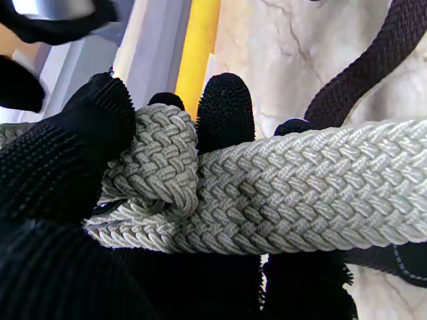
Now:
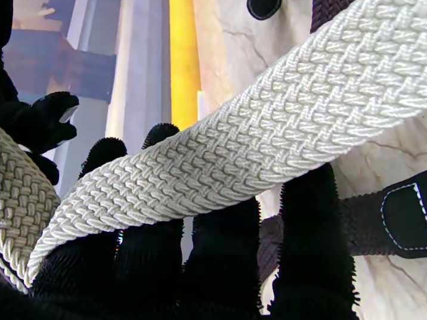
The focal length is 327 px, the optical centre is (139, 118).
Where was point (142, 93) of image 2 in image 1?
[154, 43]
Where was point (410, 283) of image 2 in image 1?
[401, 303]
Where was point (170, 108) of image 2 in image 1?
[179, 65]
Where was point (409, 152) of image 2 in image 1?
out of view
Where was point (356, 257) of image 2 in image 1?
[351, 265]
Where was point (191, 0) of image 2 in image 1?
out of view
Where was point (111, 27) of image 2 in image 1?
out of view
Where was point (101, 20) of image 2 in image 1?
out of view
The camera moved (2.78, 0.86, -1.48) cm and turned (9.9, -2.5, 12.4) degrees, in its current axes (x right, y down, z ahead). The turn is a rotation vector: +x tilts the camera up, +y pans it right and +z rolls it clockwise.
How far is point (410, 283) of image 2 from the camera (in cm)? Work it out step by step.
Same point in image 1: (401, 303)
Lens distortion: too large to triangulate
Depth ≈ 15.4 cm
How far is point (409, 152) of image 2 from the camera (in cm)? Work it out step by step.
Same point in image 1: out of view, so can't triangulate
Depth ≈ 16.0 cm
